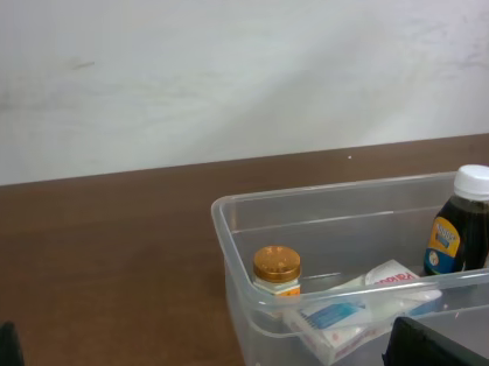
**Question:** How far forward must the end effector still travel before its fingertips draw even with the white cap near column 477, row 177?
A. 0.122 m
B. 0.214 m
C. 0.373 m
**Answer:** B

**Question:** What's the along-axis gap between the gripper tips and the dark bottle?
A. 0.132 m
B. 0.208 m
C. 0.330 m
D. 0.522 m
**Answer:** B

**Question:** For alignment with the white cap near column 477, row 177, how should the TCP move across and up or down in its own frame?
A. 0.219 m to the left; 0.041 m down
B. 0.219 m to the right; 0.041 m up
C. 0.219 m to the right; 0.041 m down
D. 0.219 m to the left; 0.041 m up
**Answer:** C

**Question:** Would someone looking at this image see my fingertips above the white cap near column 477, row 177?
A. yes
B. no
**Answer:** B

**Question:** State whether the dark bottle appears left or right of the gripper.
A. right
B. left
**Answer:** A

